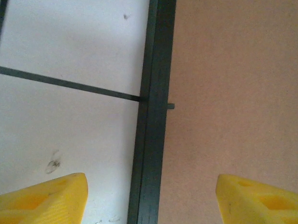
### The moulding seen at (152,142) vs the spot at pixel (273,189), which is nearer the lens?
Looks like the spot at pixel (273,189).

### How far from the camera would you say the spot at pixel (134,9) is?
Maybe 13.7cm.

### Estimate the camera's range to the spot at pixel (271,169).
Its depth is about 20.4cm.

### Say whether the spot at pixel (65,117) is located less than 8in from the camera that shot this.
yes

